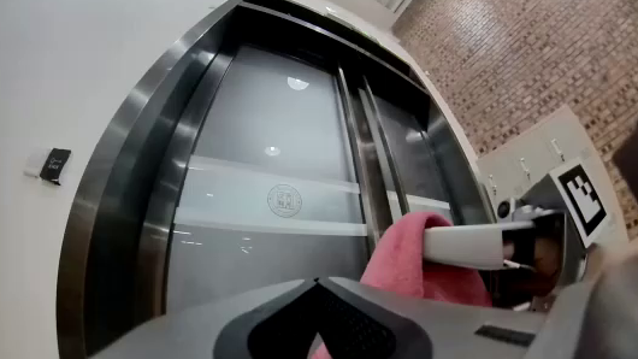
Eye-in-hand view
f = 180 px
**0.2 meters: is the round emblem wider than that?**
Nope.

